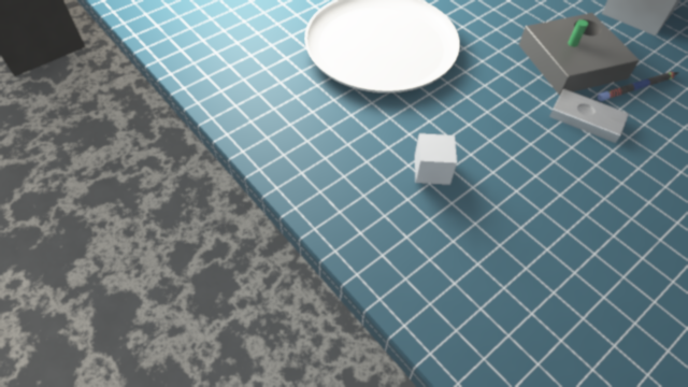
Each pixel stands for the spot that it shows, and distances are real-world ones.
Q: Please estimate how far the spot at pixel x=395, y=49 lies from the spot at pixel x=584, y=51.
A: About 206 mm
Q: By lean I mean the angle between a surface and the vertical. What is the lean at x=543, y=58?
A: About 1 deg
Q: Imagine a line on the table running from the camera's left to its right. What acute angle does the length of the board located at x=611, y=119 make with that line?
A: About 31 deg
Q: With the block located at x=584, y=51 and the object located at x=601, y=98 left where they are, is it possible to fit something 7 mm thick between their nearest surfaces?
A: Yes
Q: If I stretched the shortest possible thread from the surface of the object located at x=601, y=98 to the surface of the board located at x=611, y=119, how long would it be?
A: About 15 mm
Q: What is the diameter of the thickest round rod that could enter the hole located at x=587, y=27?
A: About 30 mm
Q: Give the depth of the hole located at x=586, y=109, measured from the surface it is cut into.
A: About 3 mm
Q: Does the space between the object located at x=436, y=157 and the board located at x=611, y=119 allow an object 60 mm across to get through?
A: Yes
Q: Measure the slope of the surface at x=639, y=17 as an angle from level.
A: About 90 deg
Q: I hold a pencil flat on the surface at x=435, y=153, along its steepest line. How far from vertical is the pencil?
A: About 90 deg
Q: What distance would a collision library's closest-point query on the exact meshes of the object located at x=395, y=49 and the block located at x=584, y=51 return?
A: About 76 mm
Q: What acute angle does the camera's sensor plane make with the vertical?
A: About 54 deg
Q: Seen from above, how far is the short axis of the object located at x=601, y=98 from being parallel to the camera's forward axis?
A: About 22 deg
